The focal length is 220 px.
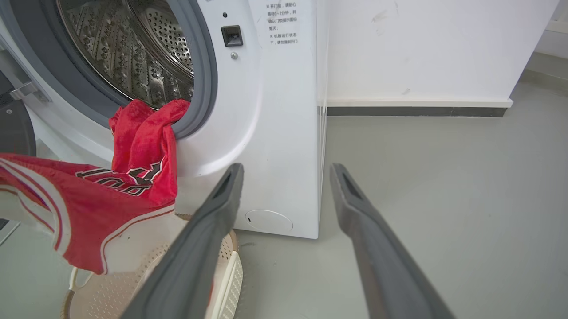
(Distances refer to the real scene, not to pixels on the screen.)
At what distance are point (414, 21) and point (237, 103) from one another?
2.294 ft

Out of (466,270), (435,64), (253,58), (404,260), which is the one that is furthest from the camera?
(435,64)

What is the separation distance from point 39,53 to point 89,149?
19.3 cm

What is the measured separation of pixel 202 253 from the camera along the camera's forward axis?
0.221 feet

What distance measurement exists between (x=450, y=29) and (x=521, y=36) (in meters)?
0.219

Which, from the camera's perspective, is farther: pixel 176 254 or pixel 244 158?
pixel 244 158

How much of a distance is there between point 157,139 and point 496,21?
987 mm

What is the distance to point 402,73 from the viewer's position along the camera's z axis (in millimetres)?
792

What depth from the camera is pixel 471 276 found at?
17.90 inches

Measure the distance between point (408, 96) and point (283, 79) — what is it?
2.541ft

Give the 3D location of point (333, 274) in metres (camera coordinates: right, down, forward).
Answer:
(0.117, 0.274, 0.499)

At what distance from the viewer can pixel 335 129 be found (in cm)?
90.2

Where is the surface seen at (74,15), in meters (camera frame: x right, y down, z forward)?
(-0.401, -0.272, 0.399)

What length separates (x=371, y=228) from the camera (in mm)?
75

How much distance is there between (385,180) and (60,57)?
82.2 centimetres

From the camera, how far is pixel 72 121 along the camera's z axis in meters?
0.428

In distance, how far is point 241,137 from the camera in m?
0.359

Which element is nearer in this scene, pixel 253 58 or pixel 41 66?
pixel 253 58

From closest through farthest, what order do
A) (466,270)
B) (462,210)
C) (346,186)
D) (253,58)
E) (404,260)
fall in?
(404,260) → (346,186) → (253,58) → (466,270) → (462,210)

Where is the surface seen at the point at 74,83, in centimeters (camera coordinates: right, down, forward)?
(-38.5, -13.6, 39.0)

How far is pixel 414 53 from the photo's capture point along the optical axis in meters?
0.740

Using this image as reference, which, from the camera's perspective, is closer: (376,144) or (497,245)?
(497,245)

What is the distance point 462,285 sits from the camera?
0.446 m
